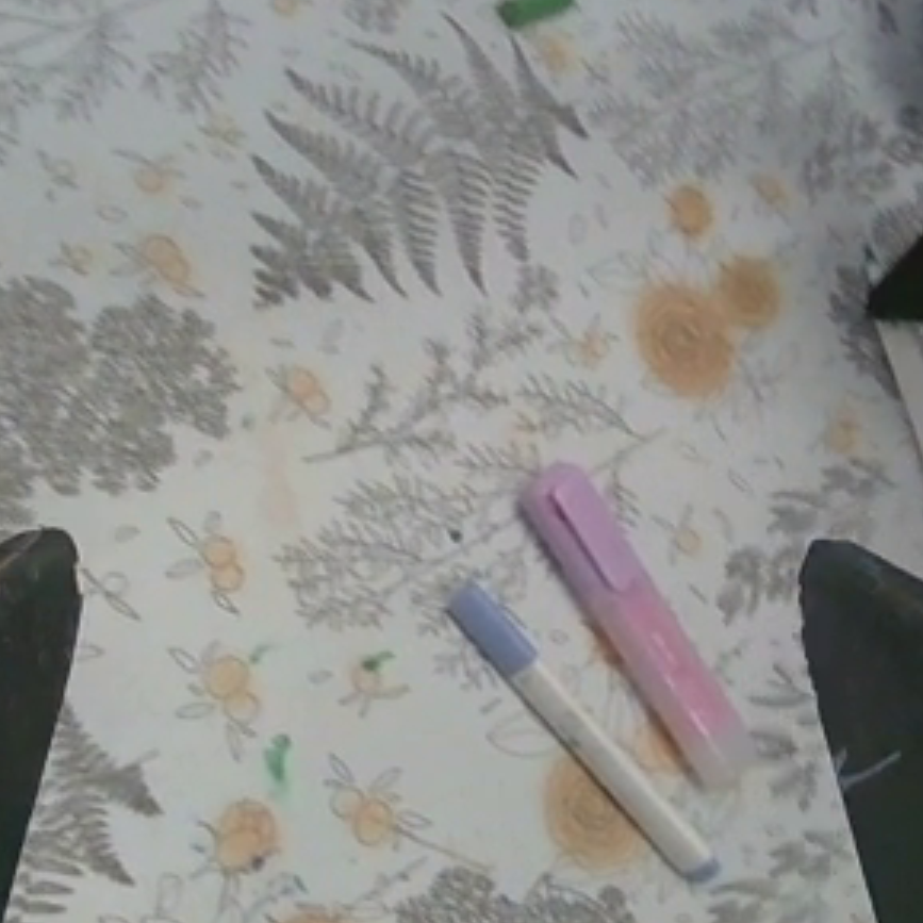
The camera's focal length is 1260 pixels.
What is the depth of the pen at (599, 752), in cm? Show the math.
Real size ≈ 12.3 cm
Opposite edges: (458, 591), (708, 877)
Apparent size = √((708 − 458)² + (877 − 591)²) = 380 px
Depth = focal length × real size ÷ apparent size = 1260 × 12.3 ÷ 380 = 40.8 cm
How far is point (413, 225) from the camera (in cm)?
43.3
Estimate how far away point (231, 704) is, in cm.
35.9
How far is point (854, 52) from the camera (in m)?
0.56
